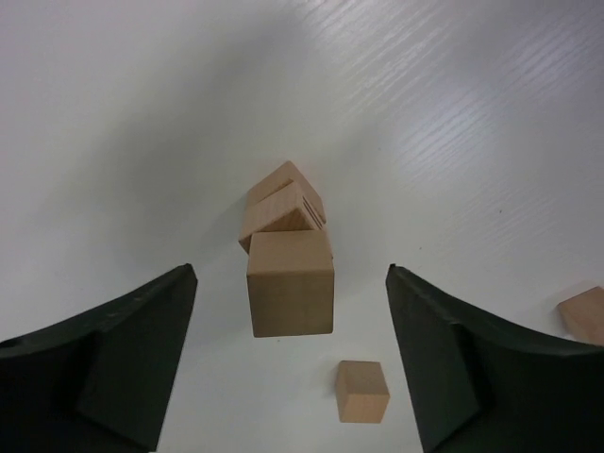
Wiping the photo from its right edge toward its left edge, which gets reached sooner, the plain cube seen at (286, 211) or the light-brown wooden cube seen at (581, 311)? Answer in JSON.

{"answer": "the light-brown wooden cube"}

If a printed copy of the photo were rotated by 180 degrees once, where would the light-brown wooden cube seen at (581, 311) be, left or right? Answer in JSON.

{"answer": "left"}

